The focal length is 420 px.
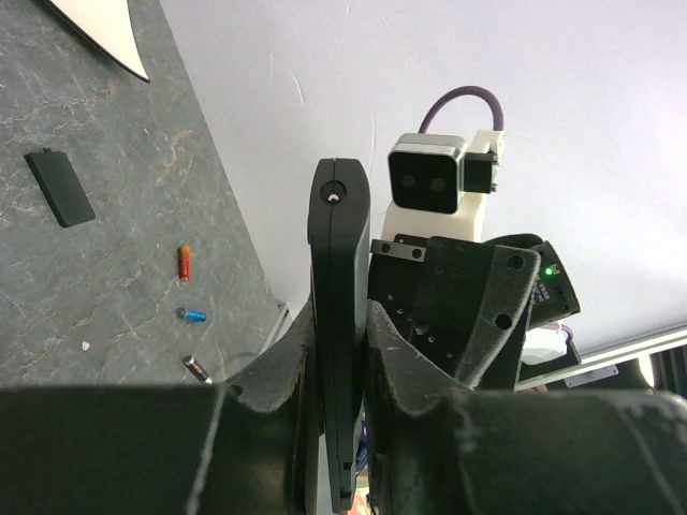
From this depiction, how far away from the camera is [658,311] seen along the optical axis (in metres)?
0.827

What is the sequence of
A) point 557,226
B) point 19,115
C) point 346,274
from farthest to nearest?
point 557,226
point 19,115
point 346,274

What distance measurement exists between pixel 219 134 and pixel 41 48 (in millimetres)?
394

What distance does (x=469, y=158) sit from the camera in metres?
0.233

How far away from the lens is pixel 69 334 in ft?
0.939

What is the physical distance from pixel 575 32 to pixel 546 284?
637 millimetres

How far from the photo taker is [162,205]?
0.472 meters

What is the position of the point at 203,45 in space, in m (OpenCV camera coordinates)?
(-0.250, -0.363, 0.711)

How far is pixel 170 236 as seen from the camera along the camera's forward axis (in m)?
0.466

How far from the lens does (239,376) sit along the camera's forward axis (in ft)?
0.280

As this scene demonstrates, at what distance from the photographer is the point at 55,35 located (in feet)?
1.229

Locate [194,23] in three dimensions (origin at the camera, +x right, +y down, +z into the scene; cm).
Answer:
(-26.3, -39.8, 70.4)

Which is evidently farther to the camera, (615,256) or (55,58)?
(615,256)

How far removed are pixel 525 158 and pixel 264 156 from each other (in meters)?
0.471

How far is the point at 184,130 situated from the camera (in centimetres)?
60.4

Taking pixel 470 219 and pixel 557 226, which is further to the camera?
pixel 557 226

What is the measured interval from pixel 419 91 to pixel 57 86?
0.549 m

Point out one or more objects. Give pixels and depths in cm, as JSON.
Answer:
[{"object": "back cover", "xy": [60, 187], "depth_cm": 31.5}]
